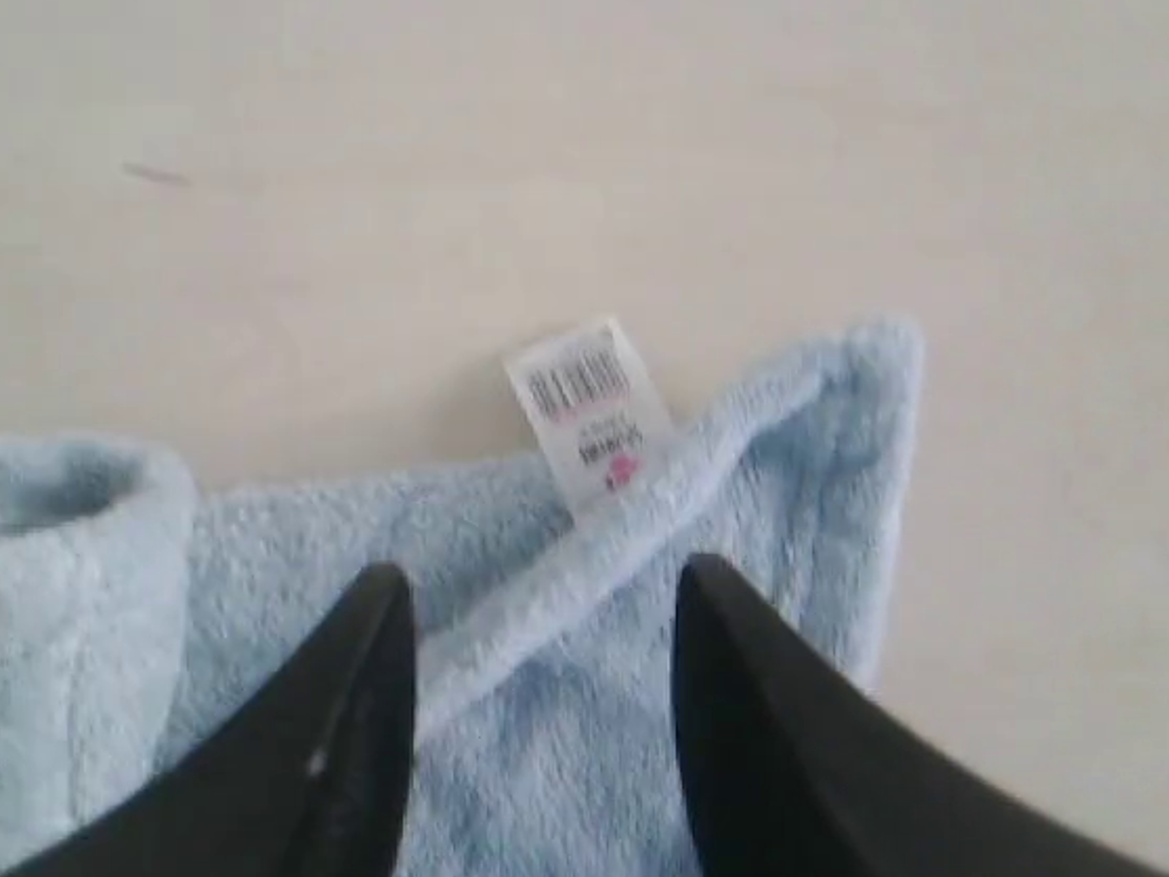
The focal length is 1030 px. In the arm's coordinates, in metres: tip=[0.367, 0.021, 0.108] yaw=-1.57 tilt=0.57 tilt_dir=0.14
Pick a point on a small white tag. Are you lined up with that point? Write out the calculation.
Small white tag: at (588, 410)
Going straight down, the gripper lands at: (573, 607)
Error right in the picture: about 0.003 m
Error up in the picture: about 0.043 m
Picture right, in the arm's axes = (cos(yaw), sin(yaw)) = (cos(-1.57), sin(-1.57)) = (0.001, -1.000)
Picture up, in the arm's axes = (-sin(yaw), cos(yaw)) = (1.000, 0.001)
Move = error right * picture right + error up * picture up = 0.003 * (0.001, -1.000) + 0.043 * (1.000, 0.001) = (0.043, -0.003) m
Goal = tip + move = (0.367, 0.021) + (0.043, -0.003) = (0.410, 0.018) m
Distance to move = sqrt(0.043^2 + (-0.003)^2) = 0.043 m
Lined up (within 0.02 m)? 0.043 >= 0.02, so no
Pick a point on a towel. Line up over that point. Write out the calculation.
Towel: at (546, 741)
Going straight down, the gripper lands at: (573, 607)
Error right in the picture: about -0.006 m
Error up in the picture: about -0.027 m
Picture right, in the arm's axes = (cos(yaw), sin(yaw)) = (cos(-1.57), sin(-1.57)) = (0.001, -1.000)
Picture up, in the arm's axes = (-sin(yaw), cos(yaw)) = (1.000, 0.001)
Move = error right * picture right + error up * picture up = -0.006 * (0.001, -1.000) + (-0.027) * (1.000, 0.001) = (-0.027, 0.006) m
Goal = tip + move = (0.367, 0.021) + (-0.027, 0.006) = (0.340, 0.027) m
Distance to move = sqrt((-0.027)^2 + 0.006^2) = 0.028 m
Lined up already (within 0.02 m)? 0.028 >= 0.02, so no
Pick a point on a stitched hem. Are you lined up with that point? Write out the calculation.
Stitched hem: at (714, 450)
Going straight down, the gripper lands at: (573, 607)
Error right in the picture: about 0.030 m
Error up in the picture: about 0.034 m
Picture right, in the arm's axes = (cos(yaw), sin(yaw)) = (cos(-1.57), sin(-1.57)) = (0.001, -1.000)
Picture up, in the arm's axes = (-sin(yaw), cos(yaw)) = (1.000, 0.001)
Move = error right * picture right + error up * picture up = 0.030 * (0.001, -1.000) + 0.034 * (1.000, 0.001) = (0.034, -0.030) m
Goal = tip + move = (0.367, 0.021) + (0.034, -0.030) = (0.401, -0.009) m
Distance to move = sqrt(0.034^2 + (-0.030)^2) = 0.045 m
Lined up (within 0.02 m)? 0.045 >= 0.02, so no
